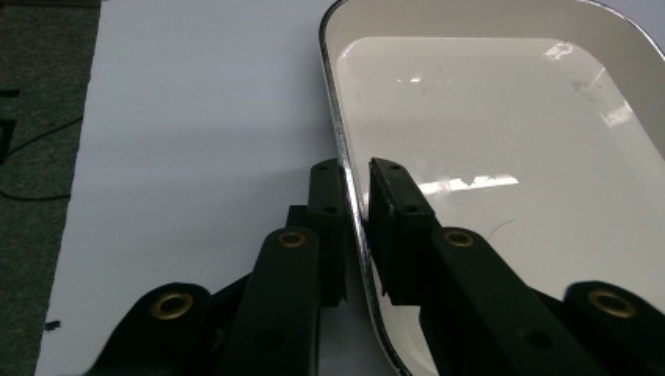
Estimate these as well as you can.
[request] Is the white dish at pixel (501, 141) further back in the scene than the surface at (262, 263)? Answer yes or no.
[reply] yes
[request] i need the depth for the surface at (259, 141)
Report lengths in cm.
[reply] approximately 12.0 cm
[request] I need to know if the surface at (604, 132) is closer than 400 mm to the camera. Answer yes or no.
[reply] yes
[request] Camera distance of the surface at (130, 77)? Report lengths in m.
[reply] approximately 0.124 m
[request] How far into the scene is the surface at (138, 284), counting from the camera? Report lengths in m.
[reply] approximately 0.094 m
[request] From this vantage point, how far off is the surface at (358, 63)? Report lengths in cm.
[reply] approximately 14.2 cm
